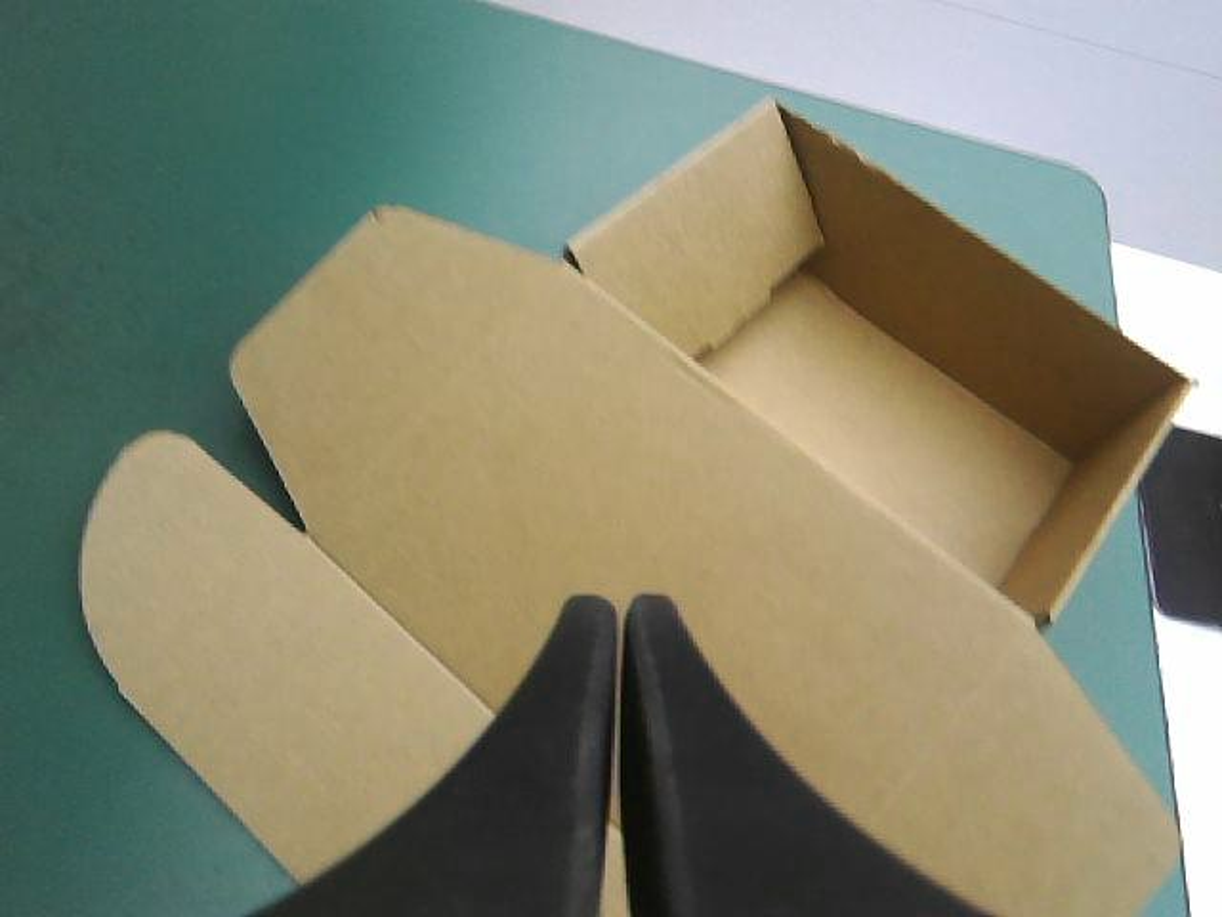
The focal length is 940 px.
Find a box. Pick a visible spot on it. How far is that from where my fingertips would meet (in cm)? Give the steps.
Where the fingertips would meet: pixel (619, 662), depth ≈ 12.2 cm
Box: pixel (930, 371), depth ≈ 59.4 cm
Ahead = object depth − fingertip depth = 59.4 − 12.2 = 47.2 cm
Right of the fingertips ≈ 20.1 cm
Down from the fingertips ≈ -5.9 cm
Distance = √(ahead² + right² + down²) = √(47.2² + 20.1² + (-5.9)²) = 51.6 cm
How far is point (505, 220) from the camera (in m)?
0.60
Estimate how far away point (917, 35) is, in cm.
96.0
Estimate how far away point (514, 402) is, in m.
0.44
